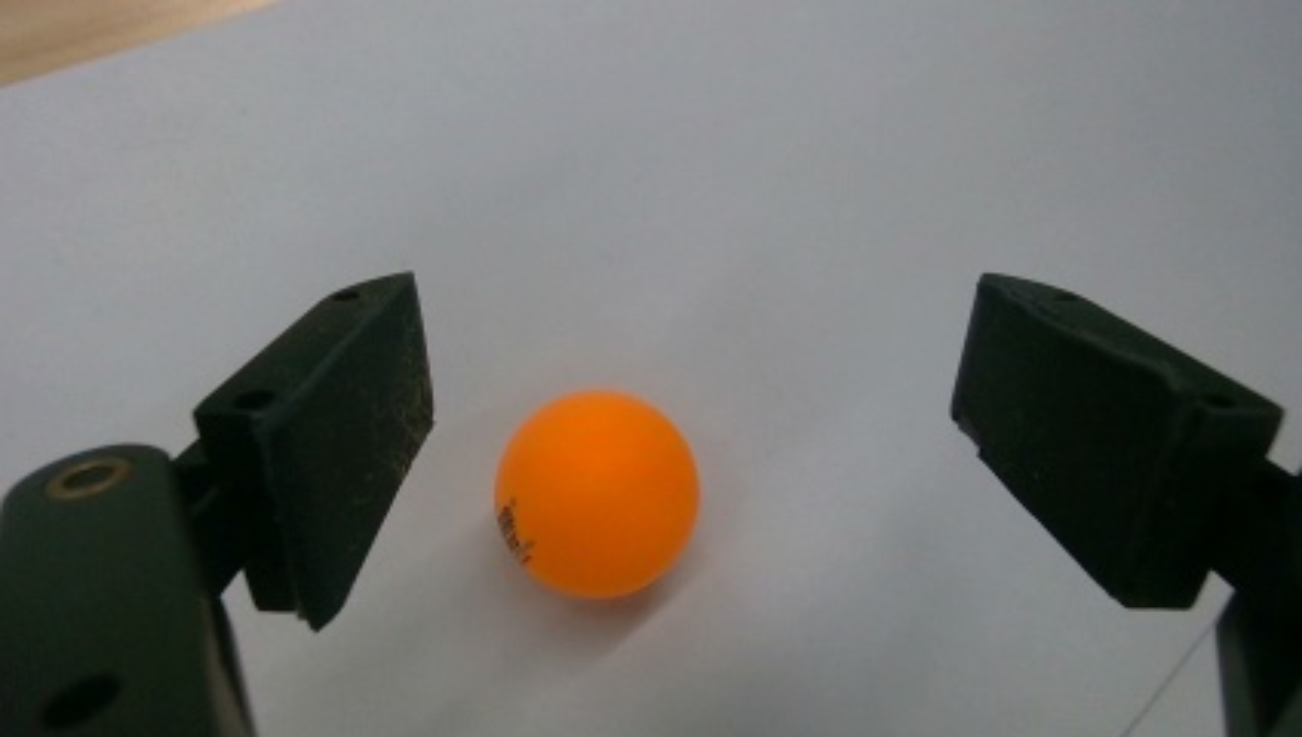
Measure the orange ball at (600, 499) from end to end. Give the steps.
True size ≈ 3.8 cm
Endpoints: (525, 423), (668, 567)
Size in pixels = √((668 - 525)² + (567 - 423)²) = 203 px
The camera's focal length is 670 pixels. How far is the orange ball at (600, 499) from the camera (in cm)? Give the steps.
Distance from the camera = focal length · true size / size in pixels = 670 · 3.8 / 203 = 12.5 cm
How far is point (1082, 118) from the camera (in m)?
0.235
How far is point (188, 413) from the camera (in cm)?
14.9
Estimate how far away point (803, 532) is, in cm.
15.4
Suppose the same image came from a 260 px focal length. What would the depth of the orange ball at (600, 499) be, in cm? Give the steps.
Distance from the camera = focal length · true size / size in pixels = 260 · 3.8 / 203 = 4.9 cm
